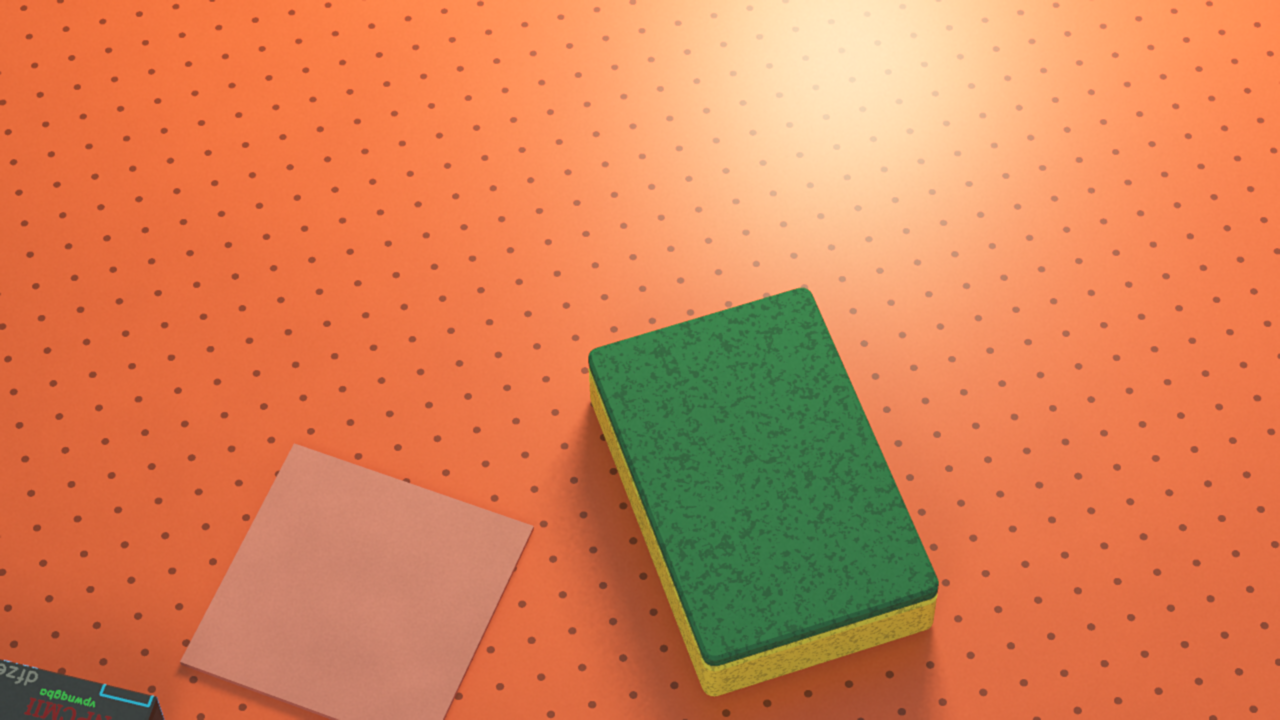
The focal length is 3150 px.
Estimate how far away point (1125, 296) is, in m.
0.983
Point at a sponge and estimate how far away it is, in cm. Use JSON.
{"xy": [761, 491], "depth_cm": 91.8}
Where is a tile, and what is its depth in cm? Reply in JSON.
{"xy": [357, 593], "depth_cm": 93.0}
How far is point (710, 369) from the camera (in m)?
0.940
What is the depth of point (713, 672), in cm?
89.8
